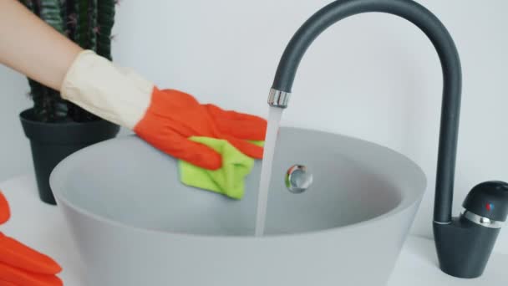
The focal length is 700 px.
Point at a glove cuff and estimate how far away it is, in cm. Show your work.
Location: (107, 89)
Edges: (68, 70), (146, 109)
Size in the image = sqrt((146 - 68)**2 + (109 - 70)**2) = 87 px
Real size ~ 10.7 cm
Depth = focal length * real size / size in the image = 700 * 10.7 / 87 = 86.1 cm
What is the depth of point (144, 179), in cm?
86.2
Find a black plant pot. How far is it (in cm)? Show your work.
Location: (59, 145)
Edges: (33, 160), (105, 120)
Size in the image = sqrt((105 - 33)**2 + (160 - 120)**2) = 82 px
Real size ~ 11.1 cm
Depth = focal length * real size / size in the image = 700 * 11.1 / 82 = 94.8 cm
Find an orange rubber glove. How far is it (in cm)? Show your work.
Location: (159, 111)
Edges: (65, 76), (262, 151)
Size in the image = sqrt((262 - 65)**2 + (151 - 76)**2) = 211 px
Real size ~ 26.1 cm
Depth = focal length * real size / size in the image = 700 * 26.1 / 211 = 86.6 cm
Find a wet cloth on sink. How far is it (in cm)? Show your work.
Location: (222, 175)
Edges: (180, 171), (253, 165)
Size in the image = sqrt((253 - 180)**2 + (171 - 165)**2) = 73 px
Real size ~ 9.3 cm
Depth = focal length * real size / size in the image = 700 * 9.3 / 73 = 89.2 cm
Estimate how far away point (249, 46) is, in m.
0.979
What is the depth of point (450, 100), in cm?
79.2
